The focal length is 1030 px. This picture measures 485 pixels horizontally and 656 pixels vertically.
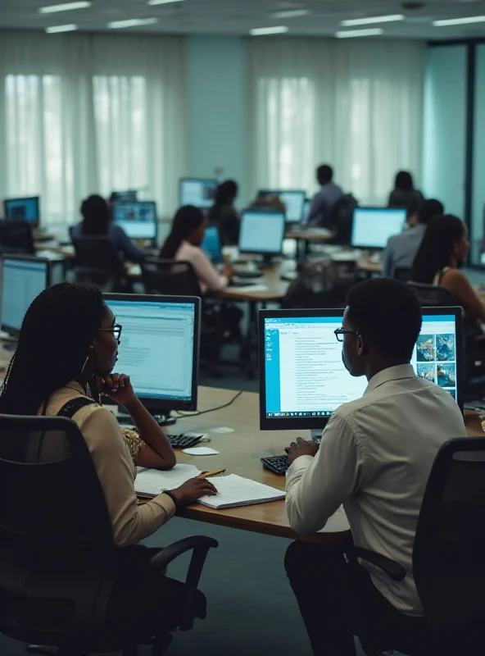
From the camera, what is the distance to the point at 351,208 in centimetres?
1055

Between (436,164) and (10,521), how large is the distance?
12.6 m

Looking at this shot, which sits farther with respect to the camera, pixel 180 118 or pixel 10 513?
pixel 180 118

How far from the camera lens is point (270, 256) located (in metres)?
8.44

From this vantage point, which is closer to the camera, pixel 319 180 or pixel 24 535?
pixel 24 535

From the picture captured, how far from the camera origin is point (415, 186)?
14.4 meters

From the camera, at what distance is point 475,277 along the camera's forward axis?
41.1 feet

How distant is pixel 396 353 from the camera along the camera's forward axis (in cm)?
239

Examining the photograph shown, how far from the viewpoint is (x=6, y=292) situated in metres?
4.53

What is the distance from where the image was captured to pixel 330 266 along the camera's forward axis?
6270mm

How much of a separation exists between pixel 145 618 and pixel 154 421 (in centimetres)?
63

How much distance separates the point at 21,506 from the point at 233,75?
1153cm

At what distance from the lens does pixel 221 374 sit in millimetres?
7250

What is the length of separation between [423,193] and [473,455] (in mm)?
12538

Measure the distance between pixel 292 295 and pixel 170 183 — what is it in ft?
25.0

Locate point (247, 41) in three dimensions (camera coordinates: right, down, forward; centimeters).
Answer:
(6, -367, 1320)

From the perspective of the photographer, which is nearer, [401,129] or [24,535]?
[24,535]

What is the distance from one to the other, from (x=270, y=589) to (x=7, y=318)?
169cm

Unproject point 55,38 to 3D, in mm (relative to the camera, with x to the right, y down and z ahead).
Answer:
(-2239, -3453, 12320)

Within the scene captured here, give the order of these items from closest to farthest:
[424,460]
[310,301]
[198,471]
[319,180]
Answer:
[424,460]
[198,471]
[310,301]
[319,180]

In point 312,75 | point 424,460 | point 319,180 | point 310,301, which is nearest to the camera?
point 424,460

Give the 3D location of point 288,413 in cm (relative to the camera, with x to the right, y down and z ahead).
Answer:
(14, 25, 304)

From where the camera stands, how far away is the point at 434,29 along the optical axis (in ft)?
40.8
